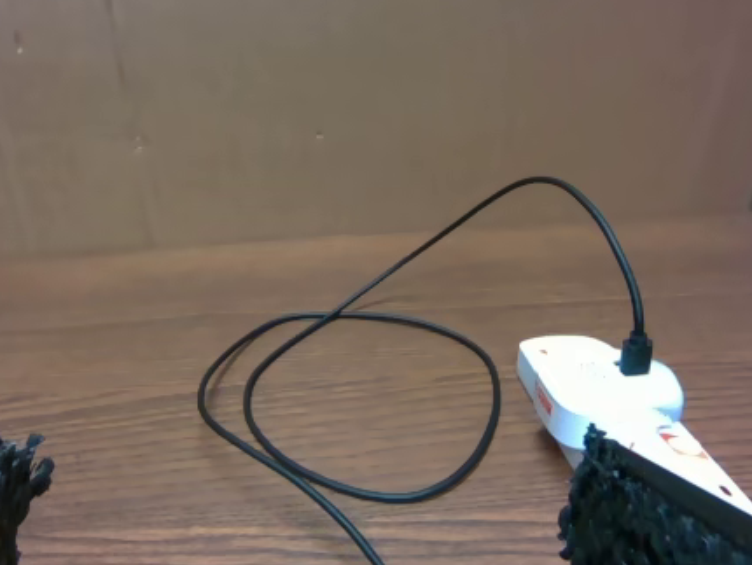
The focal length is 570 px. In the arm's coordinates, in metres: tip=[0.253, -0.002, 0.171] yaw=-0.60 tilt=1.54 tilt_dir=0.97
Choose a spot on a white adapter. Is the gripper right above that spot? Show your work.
White adapter: at (583, 394)
Where the gripper would land: below the picture
Error right in the picture ≈ 0.136 m
Error up in the picture ≈ 0.164 m
Picture right, in the arm's axes = (cos(yaw), sin(yaw)) = (cos(-0.60), sin(-0.60)) = (0.825, -0.565)
Picture up, in the arm's axes = (-sin(yaw), cos(yaw)) = (0.565, 0.825)
Move = error right × picture right + error up × picture up = 0.136 × (0.825, -0.565) + 0.164 × (0.565, 0.825) = (0.205, 0.058) m
New position = tip + move = (0.253, -0.002) + (0.205, 0.058) = (0.458, 0.056) m
Length of the move = √(0.205² + 0.058²) = 0.213 m
Lined up (within 0.02 m)? 0.213 ≥ 0.02, so no
